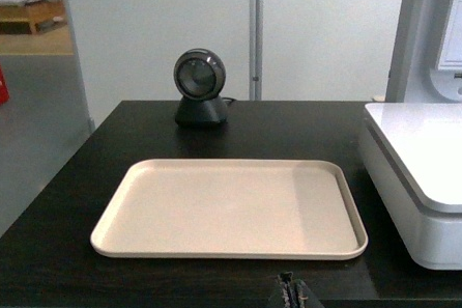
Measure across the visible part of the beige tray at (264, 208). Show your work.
Actual span ≈ 30.1 cm
Edge pixels: (108, 207), (357, 210)
Apparent span = √((357 - 108)² + (210 - 207)²) = 249 px
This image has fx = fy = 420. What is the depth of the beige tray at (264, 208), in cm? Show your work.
Distance from the camera = focal length × actual span / apparent span = 420 × 30.1 / 249 = 50.8 cm
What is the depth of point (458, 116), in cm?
56.7
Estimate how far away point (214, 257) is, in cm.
43.9
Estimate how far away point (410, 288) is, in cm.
39.7
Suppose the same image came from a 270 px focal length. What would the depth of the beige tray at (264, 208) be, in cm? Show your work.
Distance from the camera = focal length × actual span / apparent span = 270 × 30.1 / 249 = 32.6 cm
